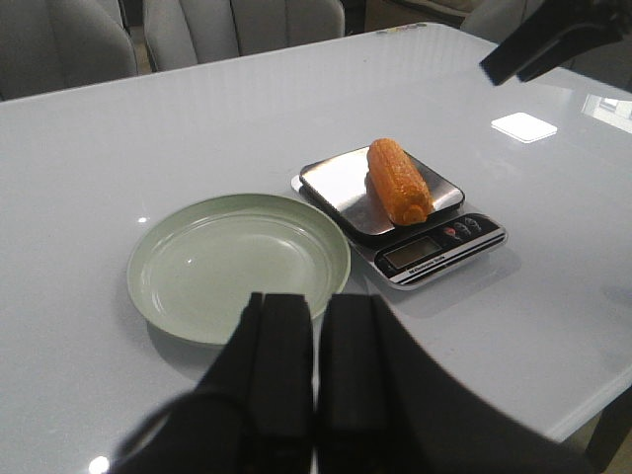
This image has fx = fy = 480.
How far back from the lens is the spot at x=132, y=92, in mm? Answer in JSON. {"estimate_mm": 791}
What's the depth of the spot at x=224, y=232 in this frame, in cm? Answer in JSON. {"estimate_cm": 49.4}
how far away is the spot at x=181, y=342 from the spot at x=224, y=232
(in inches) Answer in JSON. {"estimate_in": 5.2}
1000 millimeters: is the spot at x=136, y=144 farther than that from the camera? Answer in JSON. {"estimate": false}
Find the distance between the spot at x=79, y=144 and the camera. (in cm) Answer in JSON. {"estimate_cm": 65.6}
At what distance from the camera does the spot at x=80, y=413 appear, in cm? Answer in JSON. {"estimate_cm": 34.8}
